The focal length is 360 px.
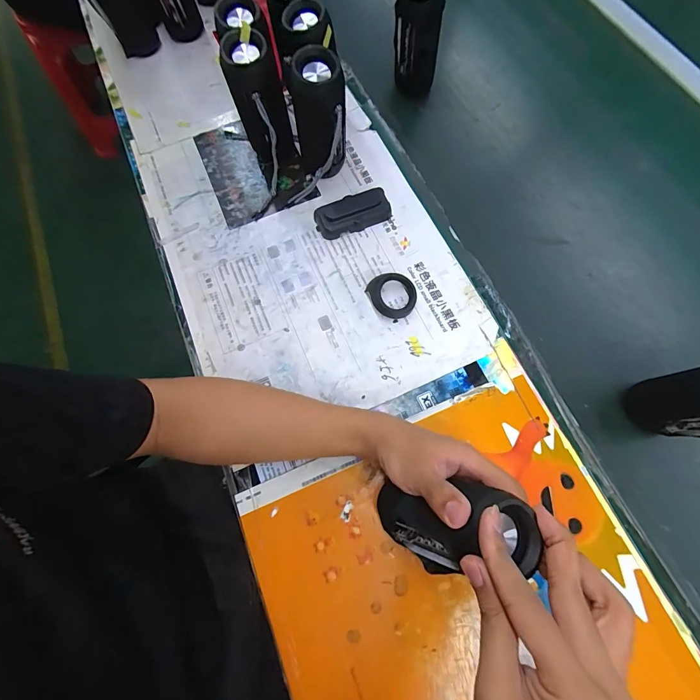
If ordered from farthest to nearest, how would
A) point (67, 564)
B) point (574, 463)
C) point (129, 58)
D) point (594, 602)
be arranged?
point (129, 58) → point (574, 463) → point (67, 564) → point (594, 602)

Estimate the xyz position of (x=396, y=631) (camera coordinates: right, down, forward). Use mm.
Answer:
(47, 282, 370)

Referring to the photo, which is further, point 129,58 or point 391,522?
point 129,58

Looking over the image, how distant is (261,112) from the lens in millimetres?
463

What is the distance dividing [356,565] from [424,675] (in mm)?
115

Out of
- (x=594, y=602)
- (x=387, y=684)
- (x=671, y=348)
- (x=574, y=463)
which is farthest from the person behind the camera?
(x=671, y=348)

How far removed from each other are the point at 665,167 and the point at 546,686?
0.755 metres

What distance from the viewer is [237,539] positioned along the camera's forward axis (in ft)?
1.569

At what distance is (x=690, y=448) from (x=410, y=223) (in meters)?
0.439

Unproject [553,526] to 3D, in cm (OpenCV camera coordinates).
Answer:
(14.6, 12.6, 25.9)

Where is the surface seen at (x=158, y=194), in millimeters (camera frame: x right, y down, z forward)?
(-296, -242, 560)

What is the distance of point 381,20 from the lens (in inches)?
28.41

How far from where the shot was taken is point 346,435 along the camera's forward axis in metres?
0.366

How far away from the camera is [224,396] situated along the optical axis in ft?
1.259

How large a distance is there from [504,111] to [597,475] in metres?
0.576

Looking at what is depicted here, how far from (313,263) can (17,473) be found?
0.370 metres

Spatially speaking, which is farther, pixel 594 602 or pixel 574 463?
pixel 574 463

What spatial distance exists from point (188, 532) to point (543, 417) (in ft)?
1.520

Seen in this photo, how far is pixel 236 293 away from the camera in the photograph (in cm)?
49.9

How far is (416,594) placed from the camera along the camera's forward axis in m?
0.378

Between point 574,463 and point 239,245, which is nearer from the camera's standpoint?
point 574,463

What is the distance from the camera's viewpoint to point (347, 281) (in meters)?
0.494

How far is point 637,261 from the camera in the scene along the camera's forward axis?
499 mm
